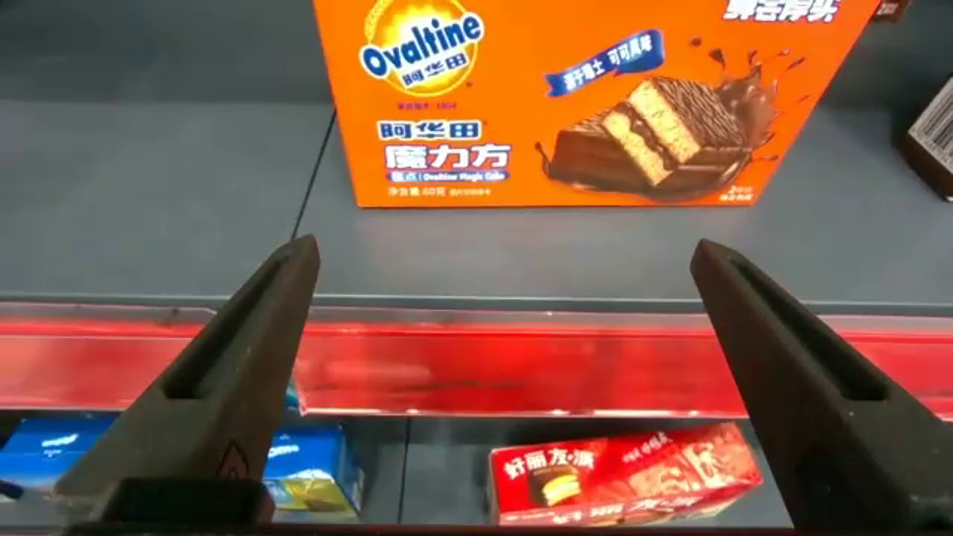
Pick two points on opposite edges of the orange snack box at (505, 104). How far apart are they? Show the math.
Actual size ~ 18.1 cm
Edge pixels: (335, 104), (815, 104)
Size in the image = 815 - 335 = 480 px
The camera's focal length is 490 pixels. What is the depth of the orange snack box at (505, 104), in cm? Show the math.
Depth = focal length * actual size / size in the image = 490 * 18.1 / 480 = 18.5 cm
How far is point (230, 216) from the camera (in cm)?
22.1
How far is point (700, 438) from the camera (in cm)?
46.0
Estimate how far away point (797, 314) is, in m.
0.093
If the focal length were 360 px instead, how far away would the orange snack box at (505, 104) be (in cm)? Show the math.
Depth = focal length * actual size / size in the image = 360 * 18.1 / 480 = 13.6 cm
